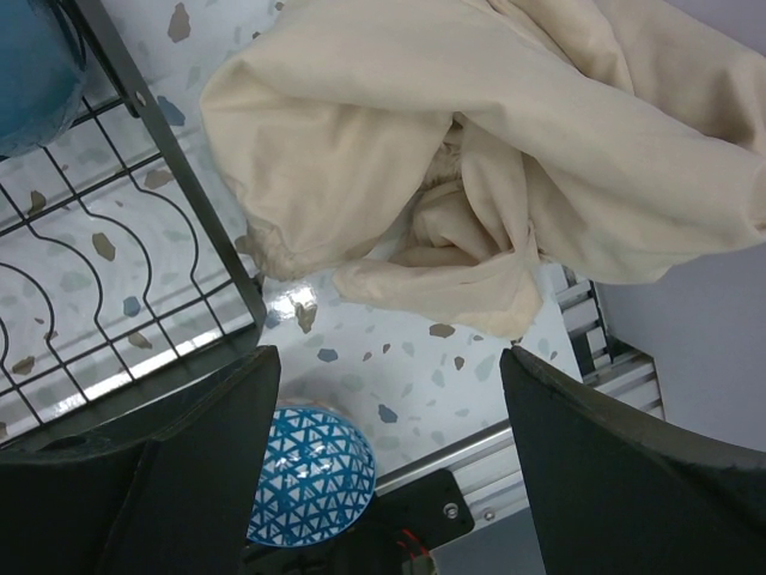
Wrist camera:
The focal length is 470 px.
the blue-white patterned bowl @ x=314, y=473 left or right of hand:
left
gripper advance to level with the blue-white patterned bowl @ x=314, y=473:
51mm
